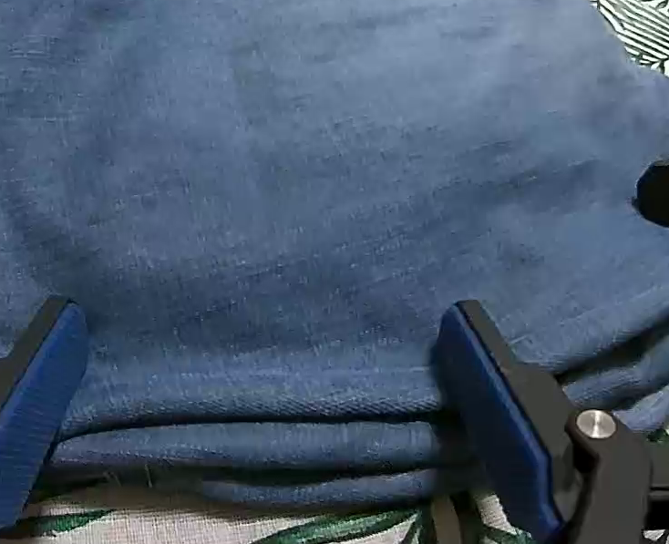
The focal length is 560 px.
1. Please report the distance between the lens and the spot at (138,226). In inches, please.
4.6 inches.
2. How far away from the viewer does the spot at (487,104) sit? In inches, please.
5.9 inches.
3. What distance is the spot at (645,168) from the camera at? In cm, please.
15.2 centimetres.
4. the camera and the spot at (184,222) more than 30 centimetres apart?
No.
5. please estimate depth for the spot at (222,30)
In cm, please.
15.1 centimetres.
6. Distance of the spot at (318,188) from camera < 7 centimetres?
No.
